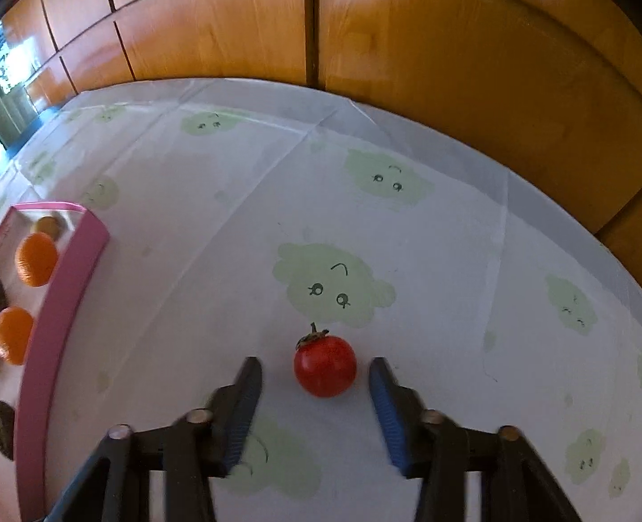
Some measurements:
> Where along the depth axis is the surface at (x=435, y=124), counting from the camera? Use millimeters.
I'd estimate 238 millimeters.
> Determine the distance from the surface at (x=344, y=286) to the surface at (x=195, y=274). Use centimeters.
Approximately 8.4 centimeters.
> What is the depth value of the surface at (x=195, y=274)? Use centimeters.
Depth: 14.4 centimeters.
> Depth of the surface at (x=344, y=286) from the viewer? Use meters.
It's roughly 0.145 meters from the lens.
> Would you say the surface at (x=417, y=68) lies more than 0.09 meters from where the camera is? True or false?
True.
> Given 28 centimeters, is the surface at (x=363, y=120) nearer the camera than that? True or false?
True.
